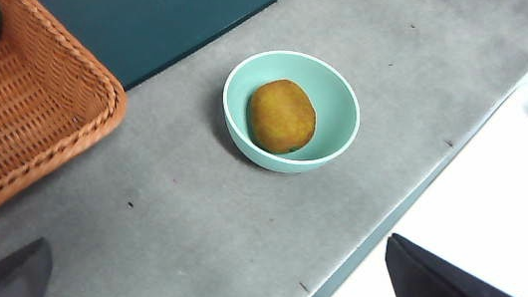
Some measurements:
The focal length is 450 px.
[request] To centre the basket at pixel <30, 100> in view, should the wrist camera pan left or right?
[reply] Left
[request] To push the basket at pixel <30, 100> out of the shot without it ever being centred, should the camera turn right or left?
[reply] Right
